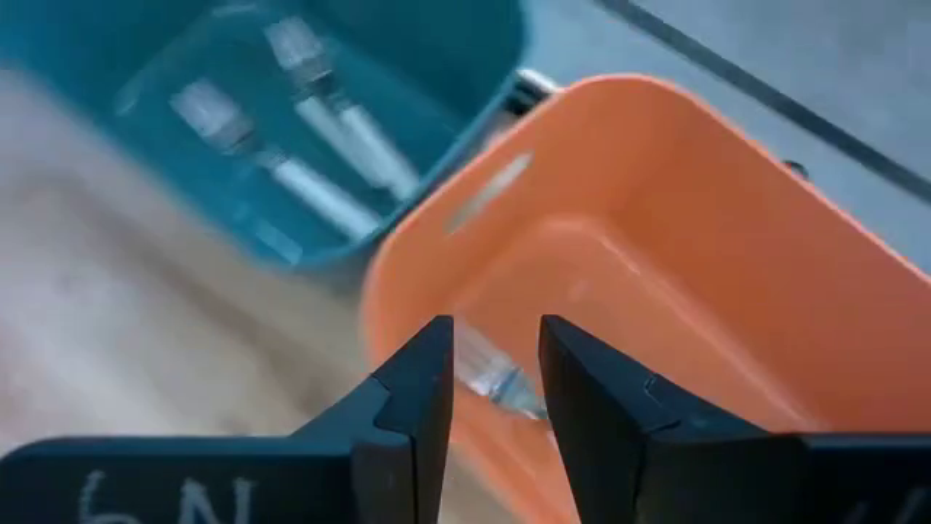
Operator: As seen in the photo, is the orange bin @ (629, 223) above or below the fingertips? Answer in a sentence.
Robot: The orange bin @ (629, 223) appears above the fingertips in the photo.
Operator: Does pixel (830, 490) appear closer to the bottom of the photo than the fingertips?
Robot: Yes.
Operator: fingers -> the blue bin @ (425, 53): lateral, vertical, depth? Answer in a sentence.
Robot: Using the gripper's own axes, the move from the fingertips to the blue bin @ (425, 53) is 3.7 centimetres to the left, 7.4 centimetres up and 24.9 centimetres forward.
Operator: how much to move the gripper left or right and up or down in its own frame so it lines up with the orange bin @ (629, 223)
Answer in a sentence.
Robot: Aligning the claw with the orange bin @ (629, 223) in the gripper's own frame takes 9.5 centimetres to the right and 2.9 centimetres down.
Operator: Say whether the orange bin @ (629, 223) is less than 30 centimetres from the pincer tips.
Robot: yes
